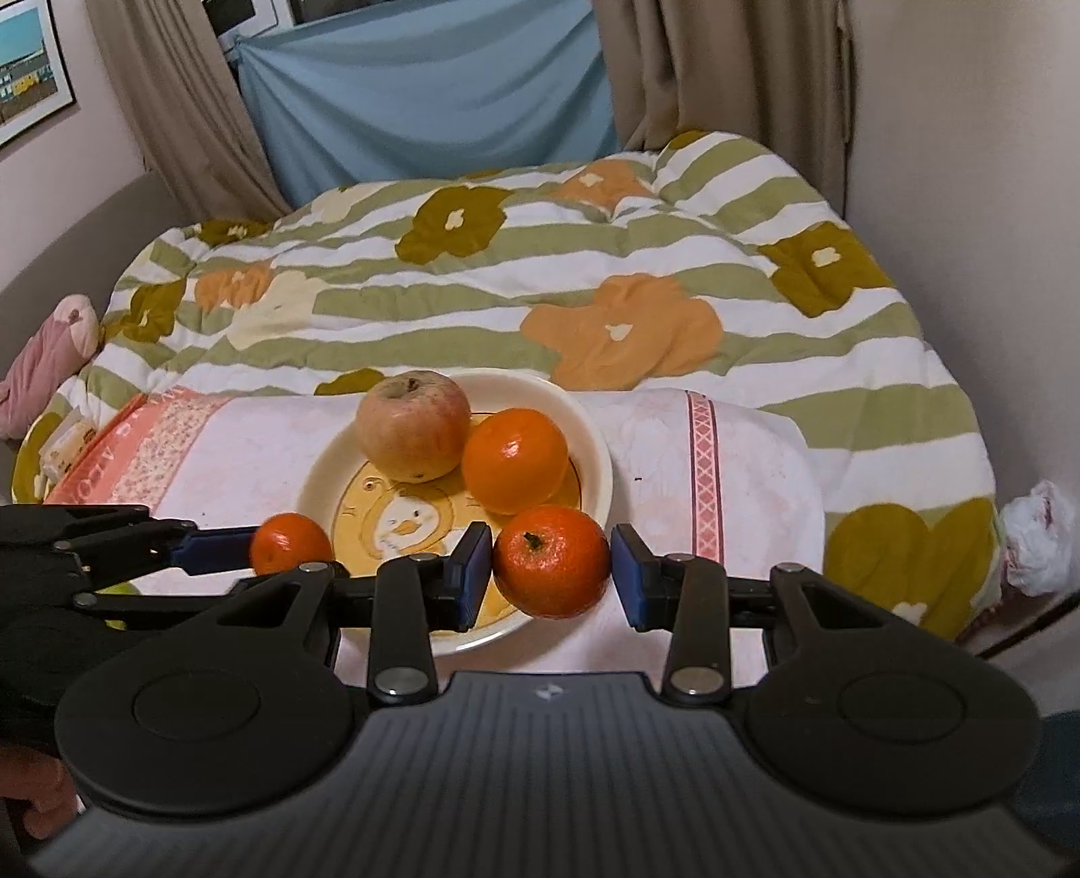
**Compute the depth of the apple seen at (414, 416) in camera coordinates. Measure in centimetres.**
27.9

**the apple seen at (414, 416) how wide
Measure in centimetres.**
7.0

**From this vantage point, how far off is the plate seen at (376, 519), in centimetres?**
30.7

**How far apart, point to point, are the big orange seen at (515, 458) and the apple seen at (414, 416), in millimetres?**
64

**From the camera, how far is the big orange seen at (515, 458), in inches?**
10.4

